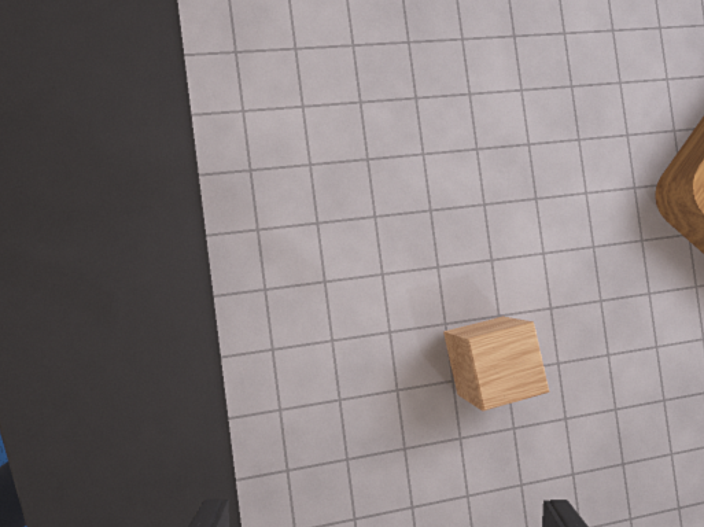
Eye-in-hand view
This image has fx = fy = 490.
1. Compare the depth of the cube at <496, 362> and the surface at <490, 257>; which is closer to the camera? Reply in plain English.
The cube at <496, 362> is closer.
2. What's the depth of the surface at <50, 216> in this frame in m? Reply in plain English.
I'd estimate 0.263 m.
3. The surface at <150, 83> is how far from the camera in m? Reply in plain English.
0.272 m from the camera.
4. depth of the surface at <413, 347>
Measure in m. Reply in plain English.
The camera is 0.288 m from the surface at <413, 347>.
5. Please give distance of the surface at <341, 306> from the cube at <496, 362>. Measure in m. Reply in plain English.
Around 0.089 m.
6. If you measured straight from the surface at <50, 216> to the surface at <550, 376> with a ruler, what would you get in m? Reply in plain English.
I get 0.299 m.
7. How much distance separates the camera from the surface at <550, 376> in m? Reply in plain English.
About 0.300 m.
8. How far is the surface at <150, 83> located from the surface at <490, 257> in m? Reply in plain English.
That's roughly 0.219 m.
